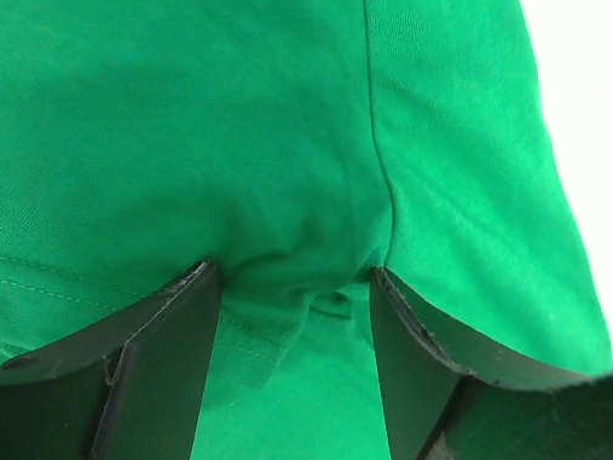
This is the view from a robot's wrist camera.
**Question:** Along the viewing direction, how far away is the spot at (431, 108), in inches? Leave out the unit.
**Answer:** 5.9

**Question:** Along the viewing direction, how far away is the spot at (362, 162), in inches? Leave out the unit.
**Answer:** 5.9

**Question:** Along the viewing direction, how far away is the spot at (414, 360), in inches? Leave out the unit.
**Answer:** 3.4

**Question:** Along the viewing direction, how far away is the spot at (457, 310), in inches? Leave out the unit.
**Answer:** 7.3

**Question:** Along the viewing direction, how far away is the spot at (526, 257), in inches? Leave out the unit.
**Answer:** 7.5

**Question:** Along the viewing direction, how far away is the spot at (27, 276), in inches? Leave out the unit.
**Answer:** 4.9

